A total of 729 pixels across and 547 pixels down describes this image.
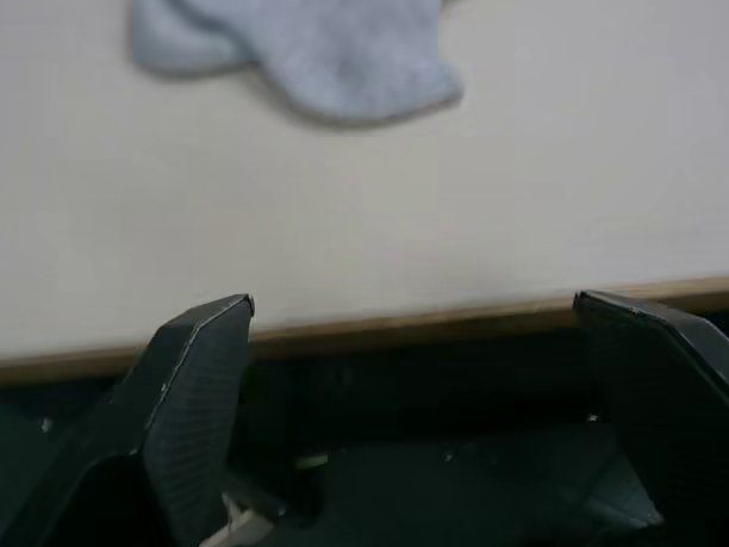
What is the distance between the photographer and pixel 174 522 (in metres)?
0.060

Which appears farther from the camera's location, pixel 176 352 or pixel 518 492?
pixel 518 492

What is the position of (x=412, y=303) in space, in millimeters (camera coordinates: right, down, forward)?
(14, 9, 139)

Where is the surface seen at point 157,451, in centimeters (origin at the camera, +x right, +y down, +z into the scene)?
(-2.6, 2.2, 5.8)

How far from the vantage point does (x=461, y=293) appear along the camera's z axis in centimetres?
13.8

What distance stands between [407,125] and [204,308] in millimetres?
114

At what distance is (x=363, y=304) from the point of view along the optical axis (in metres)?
0.140

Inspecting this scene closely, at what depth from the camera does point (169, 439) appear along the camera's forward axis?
61 millimetres

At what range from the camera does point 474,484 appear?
83.9 cm

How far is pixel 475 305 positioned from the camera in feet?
0.450

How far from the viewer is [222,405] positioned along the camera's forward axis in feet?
0.267

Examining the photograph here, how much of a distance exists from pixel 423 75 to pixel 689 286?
4.69 inches

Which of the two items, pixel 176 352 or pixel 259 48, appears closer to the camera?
pixel 176 352

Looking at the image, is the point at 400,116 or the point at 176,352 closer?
the point at 176,352

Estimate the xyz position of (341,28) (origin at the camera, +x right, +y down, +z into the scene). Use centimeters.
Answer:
(-1.0, -10.8, 20.3)

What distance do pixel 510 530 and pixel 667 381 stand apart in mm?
890

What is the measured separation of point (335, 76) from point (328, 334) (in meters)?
0.106

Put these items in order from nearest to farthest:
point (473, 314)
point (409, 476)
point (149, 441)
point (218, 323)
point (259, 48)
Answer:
point (149, 441), point (218, 323), point (473, 314), point (259, 48), point (409, 476)

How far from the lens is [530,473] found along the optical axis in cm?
82.2

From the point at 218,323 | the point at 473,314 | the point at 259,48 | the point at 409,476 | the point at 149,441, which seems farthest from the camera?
the point at 409,476

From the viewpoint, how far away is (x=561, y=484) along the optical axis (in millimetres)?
823

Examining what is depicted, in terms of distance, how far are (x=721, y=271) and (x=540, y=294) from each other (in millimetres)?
55

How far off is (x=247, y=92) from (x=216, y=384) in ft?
0.480
